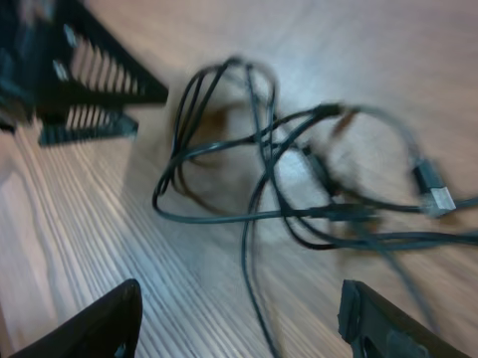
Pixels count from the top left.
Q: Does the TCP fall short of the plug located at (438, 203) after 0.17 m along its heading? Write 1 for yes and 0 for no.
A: 0
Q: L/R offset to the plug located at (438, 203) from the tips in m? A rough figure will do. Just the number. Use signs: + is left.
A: -0.10
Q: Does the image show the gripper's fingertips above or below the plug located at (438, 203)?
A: below
